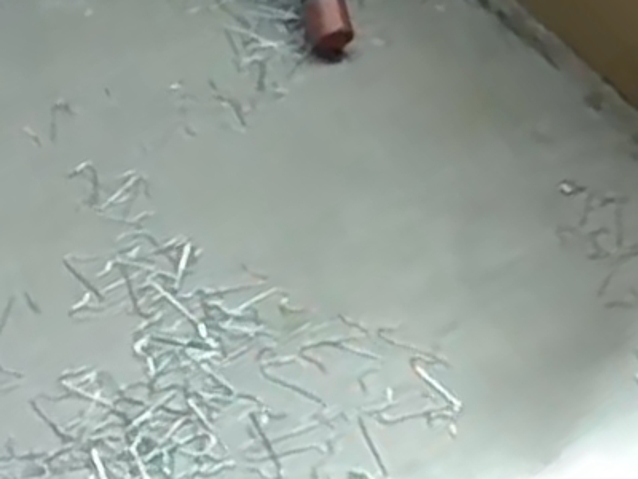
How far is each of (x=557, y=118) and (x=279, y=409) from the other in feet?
0.941

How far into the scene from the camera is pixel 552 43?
0.746 metres

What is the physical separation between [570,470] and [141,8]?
37.1 cm

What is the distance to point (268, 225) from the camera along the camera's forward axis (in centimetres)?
57.3

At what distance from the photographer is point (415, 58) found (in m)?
0.702

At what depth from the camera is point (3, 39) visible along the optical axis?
0.645m

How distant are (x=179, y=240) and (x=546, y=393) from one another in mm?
188

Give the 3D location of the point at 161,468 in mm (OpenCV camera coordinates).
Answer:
(-65, 94, 469)

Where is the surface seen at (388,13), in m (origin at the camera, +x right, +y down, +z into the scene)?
(0.044, -0.147, 0.733)

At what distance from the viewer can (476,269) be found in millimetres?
590

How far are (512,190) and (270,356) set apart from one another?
19.0cm

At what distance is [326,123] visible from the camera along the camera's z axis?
0.644m

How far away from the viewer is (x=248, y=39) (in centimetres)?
68.8

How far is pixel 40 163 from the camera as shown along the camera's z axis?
0.580 metres

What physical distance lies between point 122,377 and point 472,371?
164 mm

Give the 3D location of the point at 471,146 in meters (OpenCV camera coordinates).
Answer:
(0.086, -0.054, 0.654)

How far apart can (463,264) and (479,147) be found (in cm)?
9.3

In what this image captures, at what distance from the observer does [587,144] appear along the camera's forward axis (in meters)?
0.672
